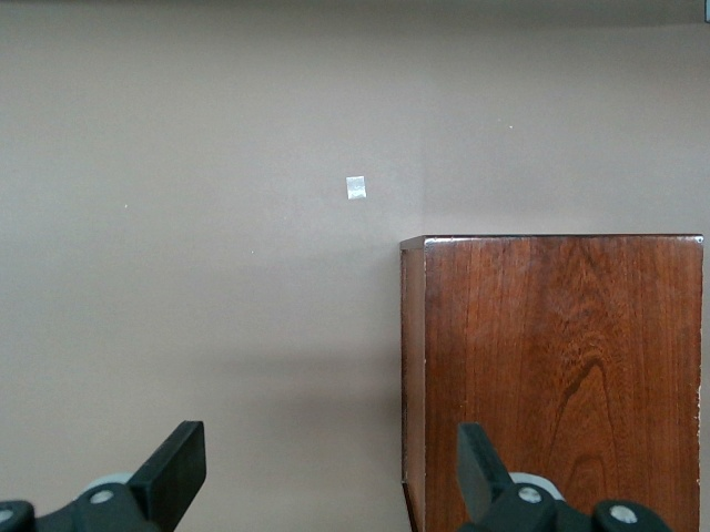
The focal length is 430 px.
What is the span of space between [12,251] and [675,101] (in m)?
0.942

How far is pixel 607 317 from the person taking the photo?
1.278ft

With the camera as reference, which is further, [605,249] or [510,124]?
[510,124]

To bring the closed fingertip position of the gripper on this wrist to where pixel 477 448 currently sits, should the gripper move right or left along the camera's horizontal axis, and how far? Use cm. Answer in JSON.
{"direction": "right", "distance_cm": 4.6}

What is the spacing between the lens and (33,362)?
592 mm

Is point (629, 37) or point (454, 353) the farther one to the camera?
point (629, 37)

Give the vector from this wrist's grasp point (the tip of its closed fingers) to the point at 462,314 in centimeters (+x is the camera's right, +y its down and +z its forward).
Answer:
(10.3, -2.3, 22.2)

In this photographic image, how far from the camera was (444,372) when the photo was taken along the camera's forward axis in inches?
15.26

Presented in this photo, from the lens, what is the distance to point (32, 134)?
58.2cm

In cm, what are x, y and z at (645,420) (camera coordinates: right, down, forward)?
(26.4, 13.8, 39.3)

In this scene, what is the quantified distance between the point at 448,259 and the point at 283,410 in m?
0.350

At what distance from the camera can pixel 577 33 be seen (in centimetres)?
59.0

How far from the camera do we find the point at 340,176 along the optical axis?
0.590 meters

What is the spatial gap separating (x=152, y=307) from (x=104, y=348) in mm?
89

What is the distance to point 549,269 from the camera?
38.8 cm

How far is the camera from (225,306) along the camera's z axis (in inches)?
23.37

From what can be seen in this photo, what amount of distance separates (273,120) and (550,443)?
0.507m

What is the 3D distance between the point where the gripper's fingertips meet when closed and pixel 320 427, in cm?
46.5

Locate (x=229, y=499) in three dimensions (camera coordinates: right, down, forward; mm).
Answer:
(-182, 322, 601)

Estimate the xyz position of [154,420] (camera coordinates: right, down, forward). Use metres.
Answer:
(-0.285, 0.210, 0.597)

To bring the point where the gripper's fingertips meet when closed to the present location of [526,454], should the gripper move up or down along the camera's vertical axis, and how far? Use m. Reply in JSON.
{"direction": "down", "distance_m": 0.107}

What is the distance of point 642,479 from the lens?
394mm

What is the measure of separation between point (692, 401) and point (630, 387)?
2.36 inches

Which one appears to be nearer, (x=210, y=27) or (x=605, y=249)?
(x=605, y=249)

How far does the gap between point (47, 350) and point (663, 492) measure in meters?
0.748
